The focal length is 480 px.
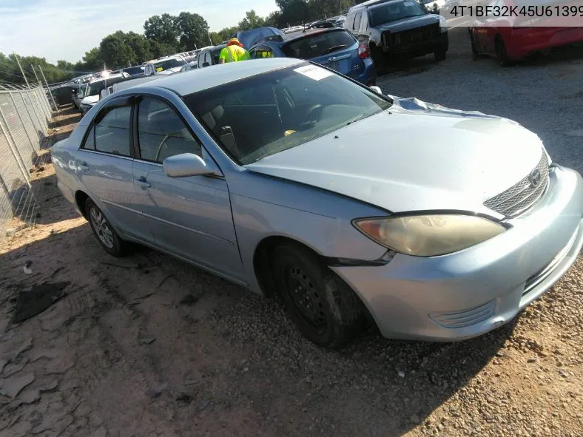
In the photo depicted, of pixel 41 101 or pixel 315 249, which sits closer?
pixel 315 249

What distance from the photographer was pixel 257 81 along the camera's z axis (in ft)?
12.0

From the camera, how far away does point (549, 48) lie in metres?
9.01

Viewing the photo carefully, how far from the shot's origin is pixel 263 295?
10.2ft

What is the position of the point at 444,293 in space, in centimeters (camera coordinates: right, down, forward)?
(71, 35, 219)

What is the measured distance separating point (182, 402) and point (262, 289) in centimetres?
81

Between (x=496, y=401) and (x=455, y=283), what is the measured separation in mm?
683

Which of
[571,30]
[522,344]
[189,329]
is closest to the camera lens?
[522,344]

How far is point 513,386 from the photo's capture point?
240 centimetres

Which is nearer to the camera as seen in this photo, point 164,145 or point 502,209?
point 502,209

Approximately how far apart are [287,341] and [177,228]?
1.19 metres

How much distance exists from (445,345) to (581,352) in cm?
70

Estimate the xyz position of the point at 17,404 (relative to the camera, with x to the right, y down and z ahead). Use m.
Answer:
(-1.76, 1.19, 3.08)

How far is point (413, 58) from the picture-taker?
1404 cm

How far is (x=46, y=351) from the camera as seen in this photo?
3.59 m

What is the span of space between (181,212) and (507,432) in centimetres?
239

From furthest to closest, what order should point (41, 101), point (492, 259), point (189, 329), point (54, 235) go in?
point (41, 101), point (54, 235), point (189, 329), point (492, 259)

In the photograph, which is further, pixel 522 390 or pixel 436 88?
pixel 436 88

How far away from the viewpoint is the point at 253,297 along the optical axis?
3711 mm

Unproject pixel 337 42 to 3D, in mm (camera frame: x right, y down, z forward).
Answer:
(877, -3390, 9221)

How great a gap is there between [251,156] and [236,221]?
1.45 ft

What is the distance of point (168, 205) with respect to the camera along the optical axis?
352cm

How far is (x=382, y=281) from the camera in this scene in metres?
2.30
